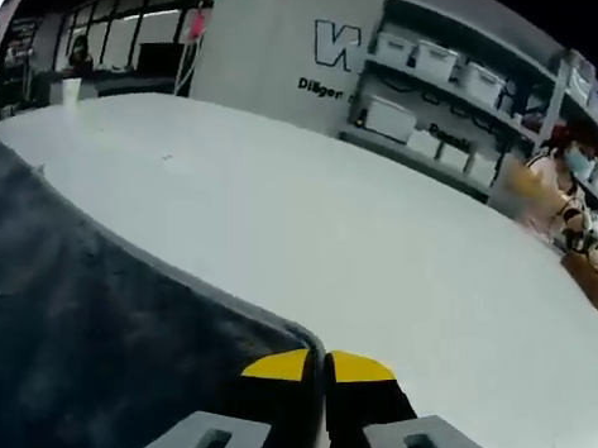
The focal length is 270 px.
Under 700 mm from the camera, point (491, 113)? No.
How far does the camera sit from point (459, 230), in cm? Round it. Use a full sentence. In this image, the depth of point (459, 230) is roughly 41 cm.
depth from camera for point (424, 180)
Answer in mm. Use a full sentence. From the viewpoint of this photo, point (424, 180) is 703 mm away.
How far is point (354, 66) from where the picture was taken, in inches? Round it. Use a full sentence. The camera sees point (354, 66) at a depth of 84 in.
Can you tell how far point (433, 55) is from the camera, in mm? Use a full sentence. Point (433, 55) lies at roughly 1387 mm from the camera.
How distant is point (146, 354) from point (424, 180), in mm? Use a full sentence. As the crow flies, point (424, 180) to point (146, 354) is 764 mm.
